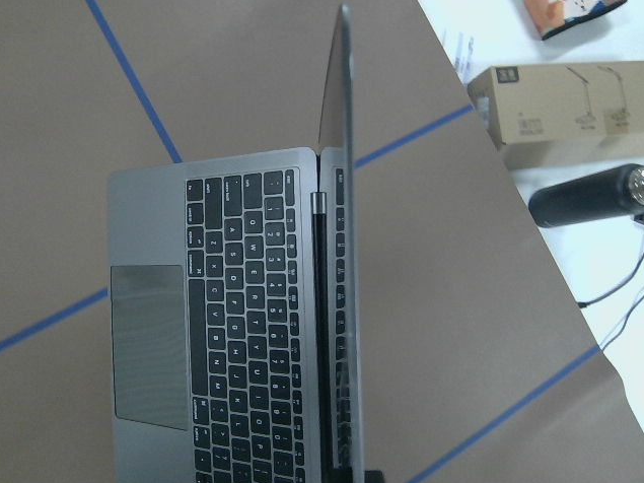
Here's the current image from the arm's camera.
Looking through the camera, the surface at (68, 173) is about 21.7 inches away.
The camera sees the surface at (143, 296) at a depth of 10.7 inches.
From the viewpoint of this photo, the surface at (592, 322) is 31.9 inches away.
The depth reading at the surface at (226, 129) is 23.5 inches.
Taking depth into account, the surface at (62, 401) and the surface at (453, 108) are 24.4 inches apart.
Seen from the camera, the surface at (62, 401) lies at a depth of 20.7 inches.
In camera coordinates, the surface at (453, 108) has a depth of 26.3 inches.
